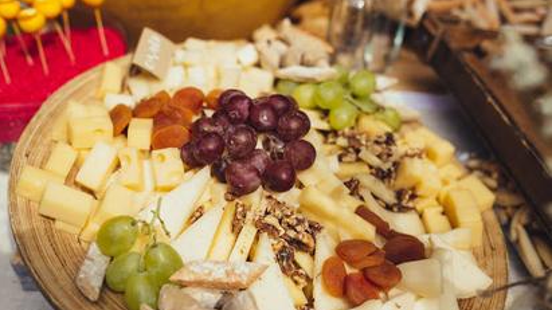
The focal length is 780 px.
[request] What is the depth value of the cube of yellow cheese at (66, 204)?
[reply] around 50.8 centimetres
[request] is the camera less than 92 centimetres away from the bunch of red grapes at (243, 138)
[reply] yes
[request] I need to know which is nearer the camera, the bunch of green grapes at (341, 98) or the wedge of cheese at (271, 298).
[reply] the wedge of cheese
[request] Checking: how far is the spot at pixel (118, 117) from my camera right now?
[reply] around 57.3 centimetres
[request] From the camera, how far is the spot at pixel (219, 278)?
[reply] around 46.6 centimetres
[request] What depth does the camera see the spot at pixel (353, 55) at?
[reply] around 77.8 centimetres
